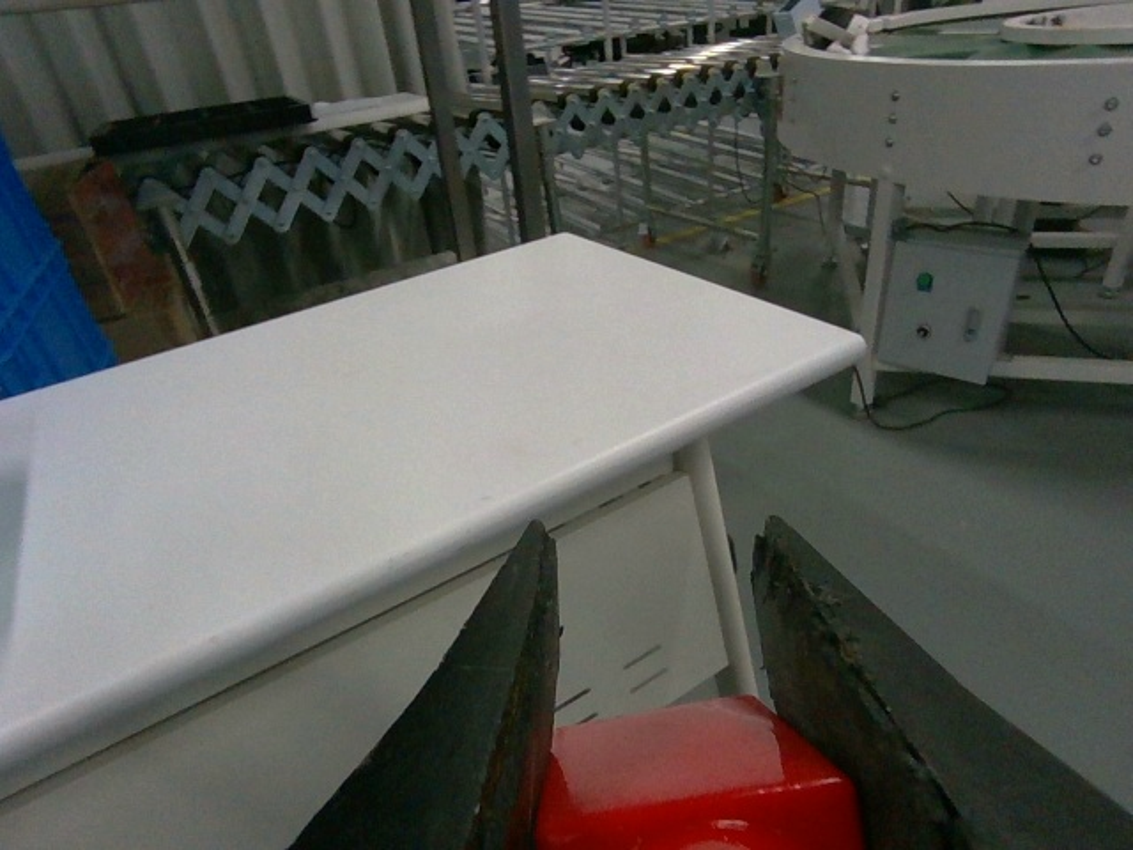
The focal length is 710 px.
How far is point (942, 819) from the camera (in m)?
0.060
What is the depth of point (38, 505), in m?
0.532
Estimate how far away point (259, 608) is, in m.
0.413
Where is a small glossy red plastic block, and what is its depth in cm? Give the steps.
Position in the image: (714, 774)
Edges: (547, 772), (840, 772)
Size in the image = 840 − 547 = 293 px
True size ≈ 3.1 cm
Depth = focal length × true size / size in the image = 710 × 3.1 / 293 = 7.5 cm
